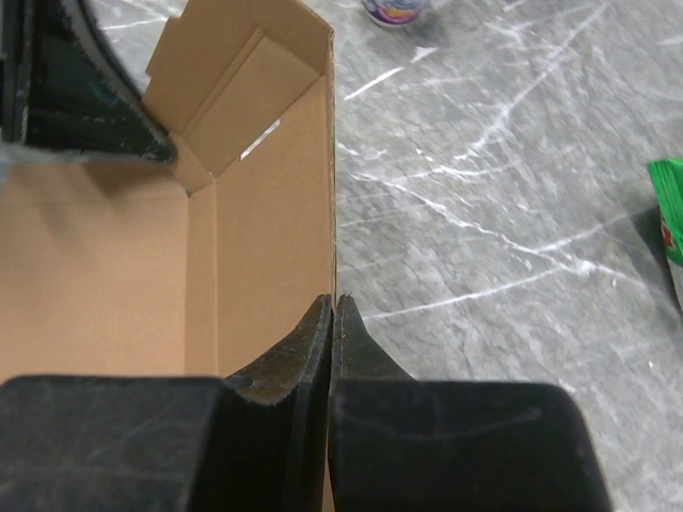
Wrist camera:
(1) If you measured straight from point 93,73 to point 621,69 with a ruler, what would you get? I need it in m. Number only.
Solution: 0.441
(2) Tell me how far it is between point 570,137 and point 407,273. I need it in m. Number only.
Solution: 0.201
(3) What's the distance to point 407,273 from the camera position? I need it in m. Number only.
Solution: 0.331
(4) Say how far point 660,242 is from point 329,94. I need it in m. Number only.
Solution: 0.365
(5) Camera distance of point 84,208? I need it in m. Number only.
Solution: 0.278
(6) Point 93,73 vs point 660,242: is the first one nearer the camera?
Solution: yes
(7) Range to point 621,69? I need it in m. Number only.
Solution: 0.398
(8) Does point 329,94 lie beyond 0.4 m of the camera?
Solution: no
